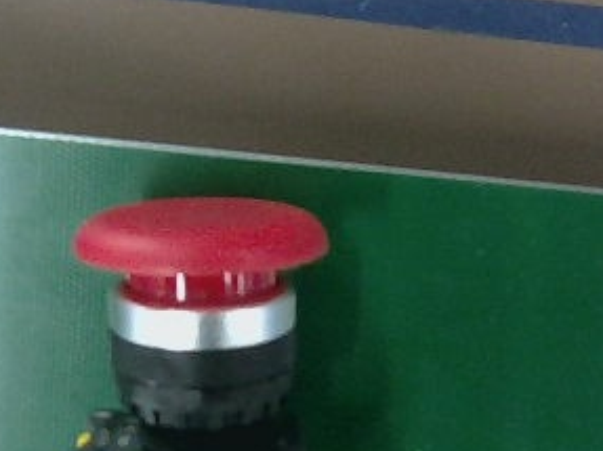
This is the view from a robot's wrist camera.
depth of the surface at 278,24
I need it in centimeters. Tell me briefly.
The z-distance from the camera to the surface at 278,24 is 24.2 cm.
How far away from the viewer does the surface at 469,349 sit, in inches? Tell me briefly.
Along the camera's viewing axis, the surface at 469,349 is 6.9 in out.
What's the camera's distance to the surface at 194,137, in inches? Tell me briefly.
The depth of the surface at 194,137 is 9.5 in.
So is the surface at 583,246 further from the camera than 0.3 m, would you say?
No.
